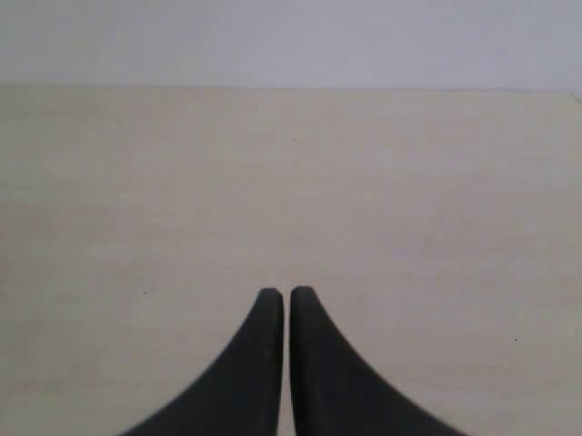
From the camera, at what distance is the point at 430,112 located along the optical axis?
0.598m

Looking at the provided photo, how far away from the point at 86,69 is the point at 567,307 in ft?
2.166

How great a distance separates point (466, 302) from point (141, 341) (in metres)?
0.236

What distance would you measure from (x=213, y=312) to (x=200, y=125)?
11.98 inches

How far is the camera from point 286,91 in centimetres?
66.1

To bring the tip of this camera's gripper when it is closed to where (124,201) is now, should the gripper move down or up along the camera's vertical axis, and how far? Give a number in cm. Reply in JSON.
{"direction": "up", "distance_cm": 3.0}

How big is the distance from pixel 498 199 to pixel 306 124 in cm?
24.5

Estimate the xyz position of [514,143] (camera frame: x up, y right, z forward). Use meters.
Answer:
(0.065, 0.261, 0.526)

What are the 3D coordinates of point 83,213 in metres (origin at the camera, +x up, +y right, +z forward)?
(-0.014, -0.196, 0.427)

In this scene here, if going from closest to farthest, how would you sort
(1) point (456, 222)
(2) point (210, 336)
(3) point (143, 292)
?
(2) point (210, 336) → (3) point (143, 292) → (1) point (456, 222)

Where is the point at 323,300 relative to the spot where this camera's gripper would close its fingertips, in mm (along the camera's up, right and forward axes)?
(-44, 26, 219)

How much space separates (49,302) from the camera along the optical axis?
0.340 meters

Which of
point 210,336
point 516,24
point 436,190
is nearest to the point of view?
point 210,336

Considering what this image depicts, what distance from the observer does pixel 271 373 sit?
76 mm

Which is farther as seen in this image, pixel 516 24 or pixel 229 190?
pixel 516 24

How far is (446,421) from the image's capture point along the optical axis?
26.4 cm

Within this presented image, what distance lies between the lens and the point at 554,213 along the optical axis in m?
0.420

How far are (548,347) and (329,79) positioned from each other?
0.460 m

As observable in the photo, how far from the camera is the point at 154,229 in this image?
0.408 m

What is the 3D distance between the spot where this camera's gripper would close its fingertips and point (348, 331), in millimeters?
209

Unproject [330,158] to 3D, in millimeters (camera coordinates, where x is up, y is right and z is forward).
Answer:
(46, 46, 504)

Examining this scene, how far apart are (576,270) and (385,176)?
189 millimetres

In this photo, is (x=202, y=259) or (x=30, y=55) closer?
(x=202, y=259)

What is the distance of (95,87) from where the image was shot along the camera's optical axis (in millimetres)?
675

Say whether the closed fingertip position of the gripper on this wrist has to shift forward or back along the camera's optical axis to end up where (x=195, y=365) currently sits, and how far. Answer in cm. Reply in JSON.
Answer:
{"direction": "forward", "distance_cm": 17.6}

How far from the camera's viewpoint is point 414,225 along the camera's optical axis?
408 mm

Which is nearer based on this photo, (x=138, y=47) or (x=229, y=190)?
(x=229, y=190)
